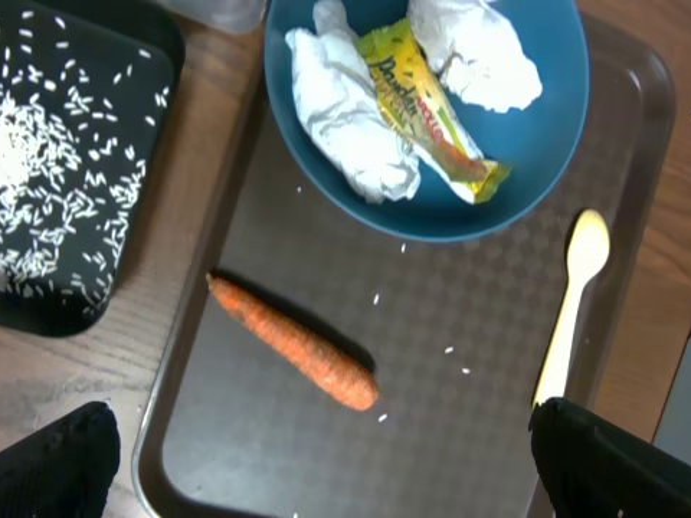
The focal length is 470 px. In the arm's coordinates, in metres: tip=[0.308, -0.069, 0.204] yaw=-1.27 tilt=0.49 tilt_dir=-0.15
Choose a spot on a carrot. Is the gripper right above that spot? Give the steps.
Carrot: at (328, 367)
Going straight down, the gripper lands at: (248, 308)
Gap right in the picture ≈ 0.048 m
Gap up in the picture ≈ -0.037 m
Picture right, in the arm's axes = (cos(yaw), sin(yaw)) = (cos(-1.27), sin(-1.27)) = (0.296, -0.955)
Picture up, in the arm's axes = (-sin(yaw), cos(yaw)) = (0.955, 0.296)
Move = gap right × picture right + gap up × picture up = 0.048 × (0.296, -0.955) + (-0.037) × (0.955, 0.296) = (-0.021, -0.057) m
Goal = tip + move = (0.308, -0.069) + (-0.021, -0.057) = (0.287, -0.126) m
Length of the move = √((-0.021)² + (-0.057)²) = 0.061 m
Lined up (within 0.02 m)? 0.061 ≥ 0.02, so no
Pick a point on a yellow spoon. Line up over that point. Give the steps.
Yellow spoon: at (588, 249)
Going straight down, the gripper lands at: (248, 308)
Gap right in the picture ≈ 0.247 m
Gap up in the picture ≈ 0.037 m
Picture right, in the arm's axes = (cos(yaw), sin(yaw)) = (cos(-1.27), sin(-1.27)) = (0.296, -0.955)
Picture up, in the arm's axes = (-sin(yaw), cos(yaw)) = (0.955, 0.296)
Move = gap right × picture right + gap up × picture up = 0.247 × (0.296, -0.955) + 0.037 × (0.955, 0.296) = (0.108, -0.225) m
Goal = tip + move = (0.308, -0.069) + (0.108, -0.225) = (0.416, -0.294) m
Length of the move = √(0.108² + (-0.225)²) = 0.250 m
Lined up before moving (within 0.02 m)? 0.250 ≥ 0.02, so no
